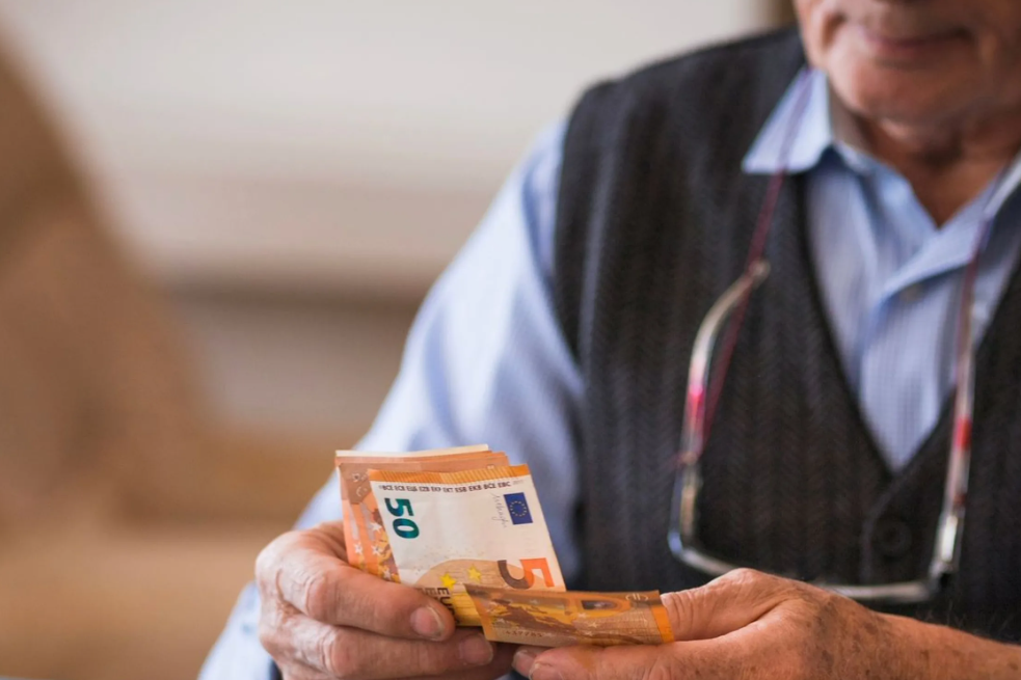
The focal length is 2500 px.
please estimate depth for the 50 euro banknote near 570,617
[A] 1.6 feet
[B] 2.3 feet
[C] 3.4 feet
C
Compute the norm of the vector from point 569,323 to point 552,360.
0.1 feet
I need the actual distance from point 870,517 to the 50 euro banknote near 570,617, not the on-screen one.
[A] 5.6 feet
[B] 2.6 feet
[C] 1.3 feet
C
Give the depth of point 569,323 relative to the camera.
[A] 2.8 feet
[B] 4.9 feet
B
